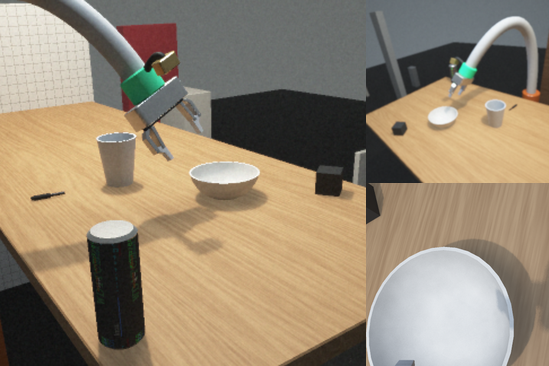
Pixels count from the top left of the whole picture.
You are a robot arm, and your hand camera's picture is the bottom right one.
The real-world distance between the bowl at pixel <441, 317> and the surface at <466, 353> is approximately 4.3 cm.
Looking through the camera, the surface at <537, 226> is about 26.3 cm away.
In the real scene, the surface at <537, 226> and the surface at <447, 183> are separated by 12.0 cm, point to point.
